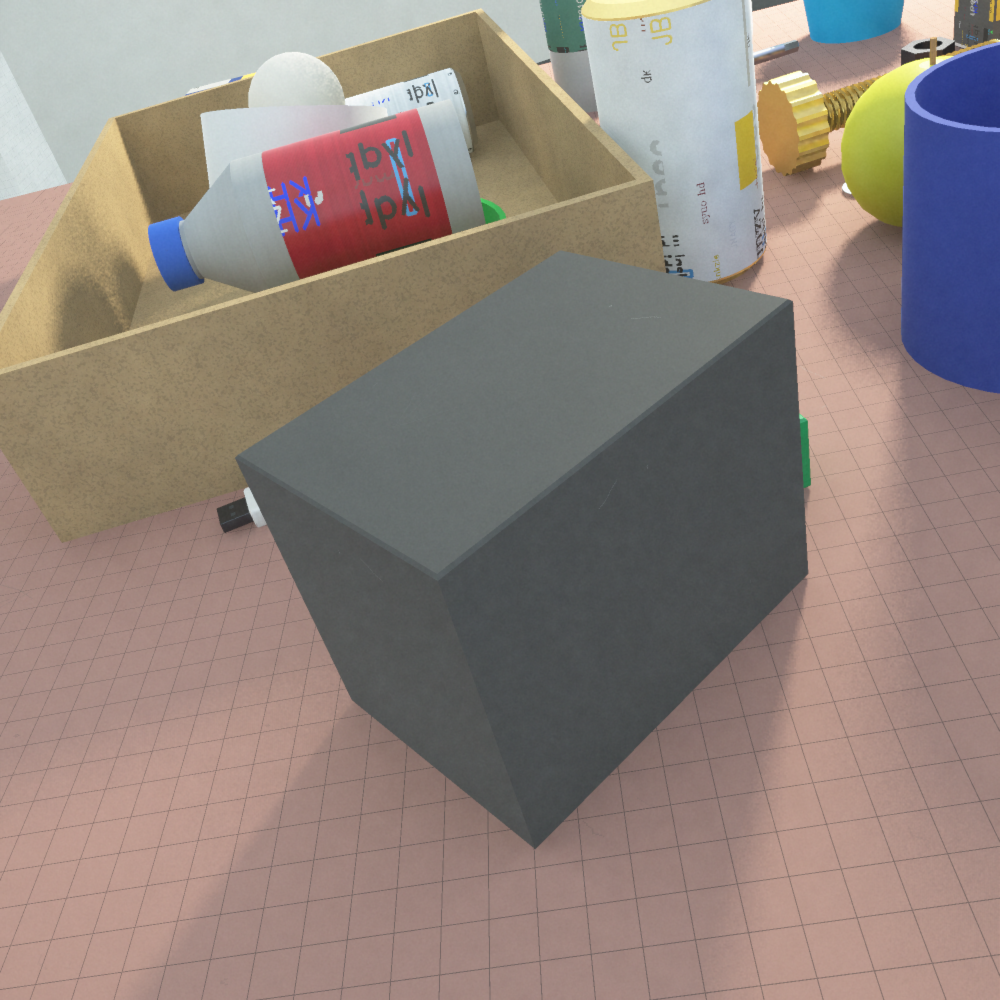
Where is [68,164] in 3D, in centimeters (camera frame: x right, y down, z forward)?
(-134.9, -104.9, 308.4)

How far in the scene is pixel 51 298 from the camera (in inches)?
17.75

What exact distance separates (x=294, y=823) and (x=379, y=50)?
21.93 inches

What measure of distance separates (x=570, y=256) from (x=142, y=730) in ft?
0.631

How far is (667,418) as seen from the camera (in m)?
0.217

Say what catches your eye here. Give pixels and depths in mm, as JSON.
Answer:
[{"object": "box", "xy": [547, 521], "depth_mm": 201}]

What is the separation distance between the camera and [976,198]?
0.302 m

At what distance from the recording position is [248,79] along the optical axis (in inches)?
25.86

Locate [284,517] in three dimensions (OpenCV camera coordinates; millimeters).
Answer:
(-51, 4, 236)

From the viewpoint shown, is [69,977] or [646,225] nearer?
[69,977]

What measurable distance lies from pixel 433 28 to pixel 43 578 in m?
0.463

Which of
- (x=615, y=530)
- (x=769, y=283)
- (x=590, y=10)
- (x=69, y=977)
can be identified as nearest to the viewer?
(x=615, y=530)

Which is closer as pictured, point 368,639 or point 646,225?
point 368,639

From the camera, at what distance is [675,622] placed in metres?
0.247

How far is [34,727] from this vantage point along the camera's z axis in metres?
0.315

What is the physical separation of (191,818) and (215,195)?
263mm

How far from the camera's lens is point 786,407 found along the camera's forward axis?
0.250m

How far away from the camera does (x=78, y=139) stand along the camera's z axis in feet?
10.025
